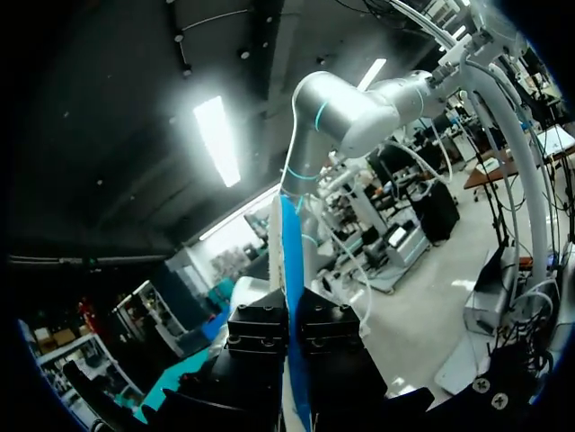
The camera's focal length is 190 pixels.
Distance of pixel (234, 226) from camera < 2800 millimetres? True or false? false
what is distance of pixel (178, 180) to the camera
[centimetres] 309.1 centimetres
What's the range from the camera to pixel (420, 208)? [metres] 1.628 metres
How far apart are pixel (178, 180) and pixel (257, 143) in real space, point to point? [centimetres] 174.7 centimetres
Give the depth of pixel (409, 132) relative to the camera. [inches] 150.1 inches
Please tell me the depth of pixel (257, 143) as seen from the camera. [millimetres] 3622 millimetres
